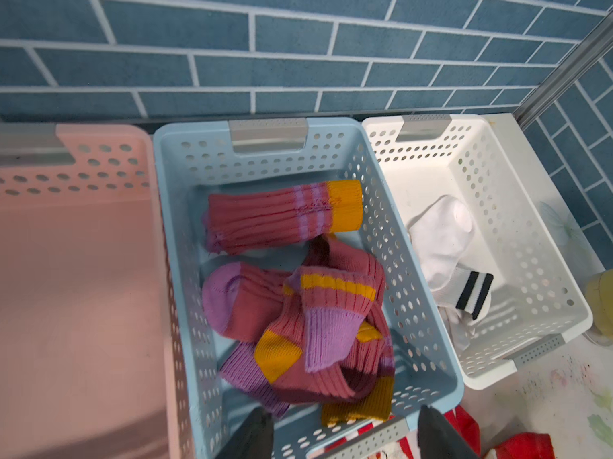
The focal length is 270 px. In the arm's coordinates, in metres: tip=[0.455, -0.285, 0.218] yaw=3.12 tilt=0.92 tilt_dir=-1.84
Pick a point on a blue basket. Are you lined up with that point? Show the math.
Blue basket: pixel (247, 156)
Spot straight below the gripper: (288, 391)
Gap right in the picture ~ -0.065 m
Gap up in the picture ~ 0.214 m
Picture right, in the arm's axes = (cos(yaw), sin(yaw)) = (cos(3.12), sin(3.12)) = (-1.000, 0.022)
Picture up, in the arm's axes = (-sin(yaw), cos(yaw)) = (-0.022, -1.000)
Move = gap right * picture right + gap up * picture up = -0.065 * (-1.000, 0.022) + 0.214 * (-0.022, -1.000) = (0.060, -0.215) m
Target = tip + move = (0.455, -0.285) + (0.060, -0.215) = (0.515, -0.500) m
Length of the move = sqrt(0.060**2 + (-0.215)**2) = 0.223 m
Lined up (within 0.02 m)? 0.223 >= 0.02, so no
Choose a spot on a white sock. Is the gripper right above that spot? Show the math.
White sock: pixel (442, 231)
Spot straight below the gripper: (288, 391)
Gap right in the picture ~ 0.204 m
Gap up in the picture ~ 0.190 m
Picture right, in the arm's axes = (cos(yaw), sin(yaw)) = (cos(3.12), sin(3.12)) = (-1.000, 0.022)
Picture up, in the arm's axes = (-sin(yaw), cos(yaw)) = (-0.022, -1.000)
Move = gap right * picture right + gap up * picture up = 0.204 * (-1.000, 0.022) + 0.190 * (-0.022, -1.000) = (-0.208, -0.186) m
Target = tip + move = (0.455, -0.285) + (-0.208, -0.186) = (0.247, -0.471) m
Length of the move = sqrt((-0.208)**2 + (-0.186)**2) = 0.279 m
Lined up (within 0.02 m)? 0.279 >= 0.02, so no
